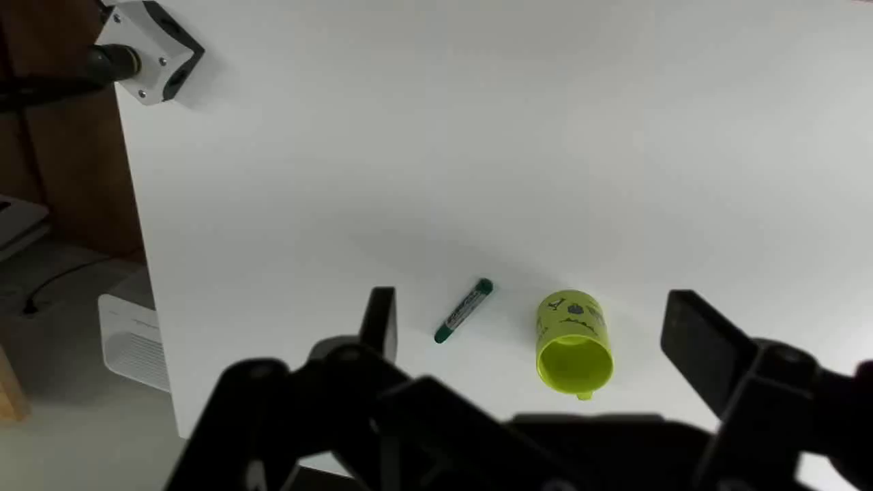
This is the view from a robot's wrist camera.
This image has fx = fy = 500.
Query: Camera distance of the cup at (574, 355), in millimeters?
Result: Approx. 639 millimeters
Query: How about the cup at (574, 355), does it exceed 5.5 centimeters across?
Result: Yes
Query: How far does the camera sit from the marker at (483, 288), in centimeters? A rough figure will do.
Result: Approx. 63 centimeters
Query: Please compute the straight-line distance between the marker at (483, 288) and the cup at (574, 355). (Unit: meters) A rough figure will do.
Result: Approx. 0.15 meters
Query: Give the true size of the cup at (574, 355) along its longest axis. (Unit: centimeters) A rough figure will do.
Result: Approx. 12 centimeters
